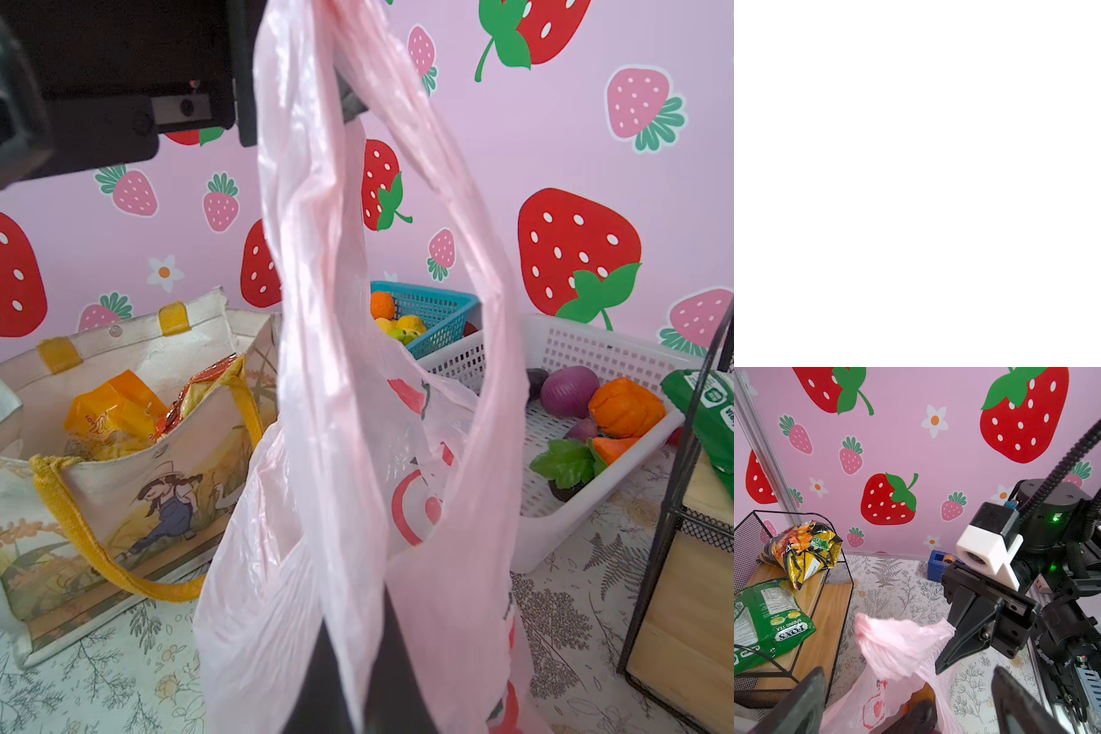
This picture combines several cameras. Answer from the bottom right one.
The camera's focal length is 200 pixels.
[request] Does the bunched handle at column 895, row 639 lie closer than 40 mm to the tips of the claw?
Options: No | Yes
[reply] Yes
